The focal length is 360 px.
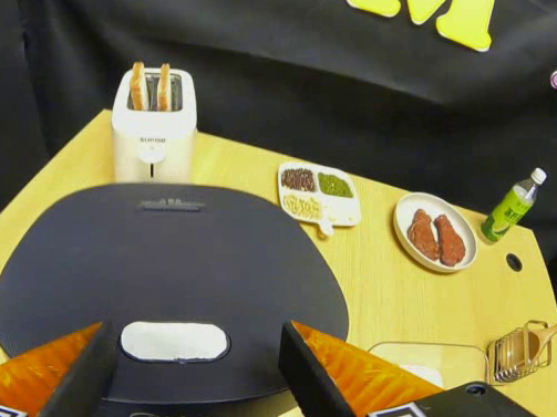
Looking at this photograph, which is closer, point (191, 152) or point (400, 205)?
point (191, 152)

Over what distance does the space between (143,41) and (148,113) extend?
304mm

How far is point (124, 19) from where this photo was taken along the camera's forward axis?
55.0 cm

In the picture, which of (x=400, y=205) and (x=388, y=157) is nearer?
(x=400, y=205)

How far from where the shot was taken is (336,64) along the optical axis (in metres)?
0.646

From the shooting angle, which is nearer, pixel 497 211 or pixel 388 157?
pixel 497 211

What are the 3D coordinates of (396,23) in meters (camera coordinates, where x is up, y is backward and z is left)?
(0.398, -0.580, -0.252)

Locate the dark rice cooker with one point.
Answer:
(169, 271)

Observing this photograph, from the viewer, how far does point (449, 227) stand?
62.0cm

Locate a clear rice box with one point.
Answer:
(424, 360)

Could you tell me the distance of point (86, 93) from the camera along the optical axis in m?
0.673

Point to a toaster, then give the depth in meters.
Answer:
(155, 122), 0.411 meters

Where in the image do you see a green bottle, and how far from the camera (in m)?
(513, 205), 0.577 m

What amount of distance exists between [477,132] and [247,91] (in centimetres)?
54.4

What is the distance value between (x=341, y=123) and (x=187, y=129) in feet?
1.369

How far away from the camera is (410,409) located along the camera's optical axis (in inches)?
3.13

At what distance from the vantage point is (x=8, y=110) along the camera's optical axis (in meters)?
0.590

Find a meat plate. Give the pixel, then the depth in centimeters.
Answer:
[435,232], 61.8 centimeters

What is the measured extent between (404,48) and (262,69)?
29.8 centimetres

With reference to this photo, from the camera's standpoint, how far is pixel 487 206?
835 millimetres

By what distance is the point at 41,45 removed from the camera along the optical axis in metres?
0.562

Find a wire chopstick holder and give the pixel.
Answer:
[518,352]

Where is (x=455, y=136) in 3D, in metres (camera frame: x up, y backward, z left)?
(0.179, -0.742, -0.423)
